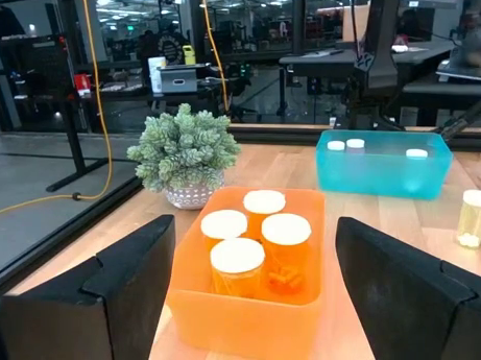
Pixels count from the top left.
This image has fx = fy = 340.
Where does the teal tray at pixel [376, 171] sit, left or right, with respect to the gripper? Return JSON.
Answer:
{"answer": "right"}
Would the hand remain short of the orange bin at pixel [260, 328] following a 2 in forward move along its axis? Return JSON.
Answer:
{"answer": true}
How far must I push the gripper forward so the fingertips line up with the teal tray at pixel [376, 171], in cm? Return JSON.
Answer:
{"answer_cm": 36.0}
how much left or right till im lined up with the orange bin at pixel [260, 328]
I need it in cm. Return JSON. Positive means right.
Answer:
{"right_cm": 1.4}
